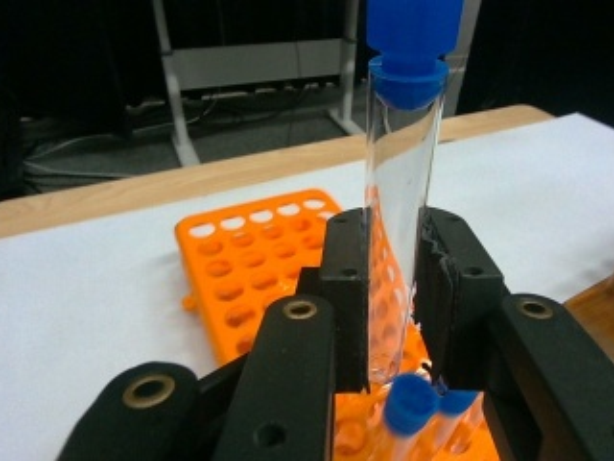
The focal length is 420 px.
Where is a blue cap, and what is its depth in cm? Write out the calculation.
Position in the image: (411, 408)
Opposite edges: (392, 429), (424, 381)
Span in the image = sqrt((424 - 392)**2 + (429 - 381)**2) = 58 px
Actual span ~ 1.9 cm
Depth = focal length * actual span / span in the image = 420 * 1.9 / 58 = 13.8 cm
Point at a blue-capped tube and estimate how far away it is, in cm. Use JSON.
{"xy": [413, 25], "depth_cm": 5.5}
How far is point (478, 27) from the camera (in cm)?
149.0
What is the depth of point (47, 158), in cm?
163.0
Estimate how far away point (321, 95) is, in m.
2.321
